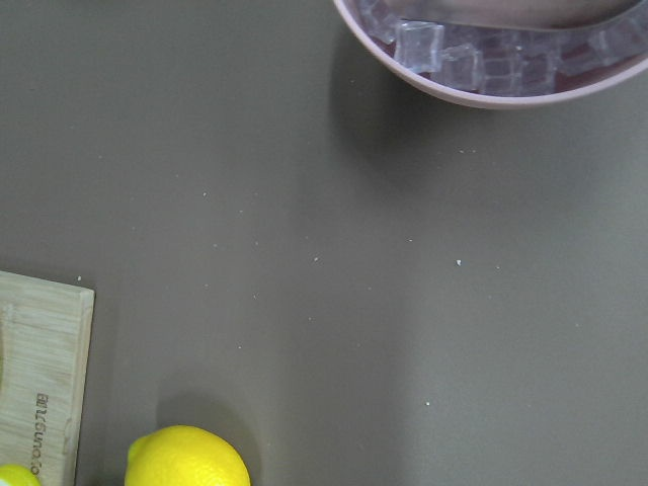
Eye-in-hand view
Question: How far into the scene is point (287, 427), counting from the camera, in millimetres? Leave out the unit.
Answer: 345

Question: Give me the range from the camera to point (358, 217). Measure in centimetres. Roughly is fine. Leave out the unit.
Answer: 33

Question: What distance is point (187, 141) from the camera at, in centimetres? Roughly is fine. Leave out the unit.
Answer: 36

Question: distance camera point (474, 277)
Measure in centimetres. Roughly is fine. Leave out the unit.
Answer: 32

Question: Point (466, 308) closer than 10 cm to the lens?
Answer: no

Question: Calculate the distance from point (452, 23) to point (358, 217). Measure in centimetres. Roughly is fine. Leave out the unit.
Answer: 14

